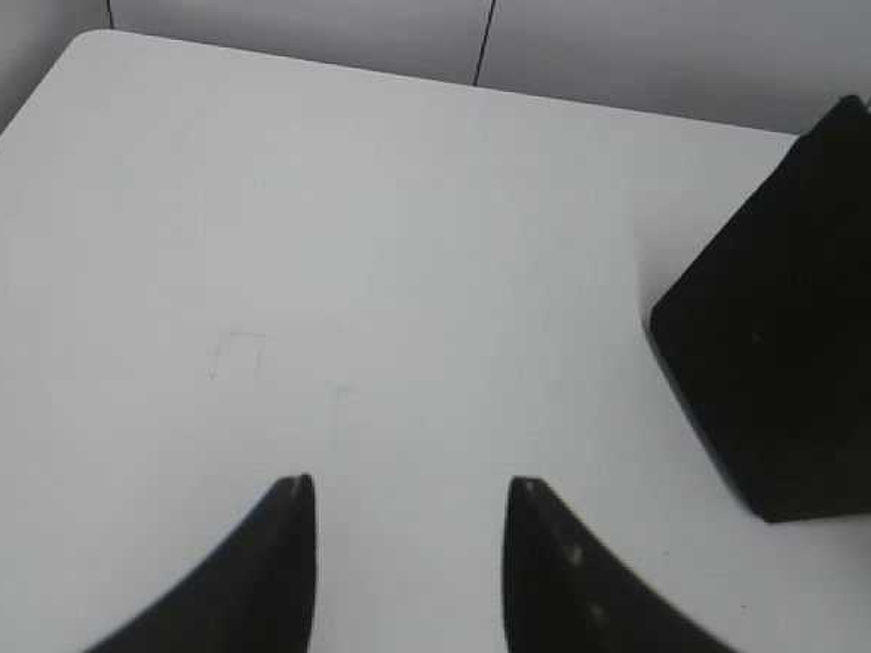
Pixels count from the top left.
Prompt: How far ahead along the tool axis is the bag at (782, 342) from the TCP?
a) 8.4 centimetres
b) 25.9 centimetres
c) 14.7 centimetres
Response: b) 25.9 centimetres

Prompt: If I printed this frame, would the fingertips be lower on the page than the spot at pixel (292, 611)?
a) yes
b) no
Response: b) no

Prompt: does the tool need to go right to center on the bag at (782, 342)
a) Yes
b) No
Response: a) Yes

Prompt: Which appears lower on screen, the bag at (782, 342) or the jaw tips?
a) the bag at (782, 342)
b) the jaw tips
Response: b) the jaw tips

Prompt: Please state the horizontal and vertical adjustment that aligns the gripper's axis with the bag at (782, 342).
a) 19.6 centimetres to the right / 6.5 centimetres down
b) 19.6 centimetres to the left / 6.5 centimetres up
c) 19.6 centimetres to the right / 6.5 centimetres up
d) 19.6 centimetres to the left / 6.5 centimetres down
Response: a) 19.6 centimetres to the right / 6.5 centimetres down

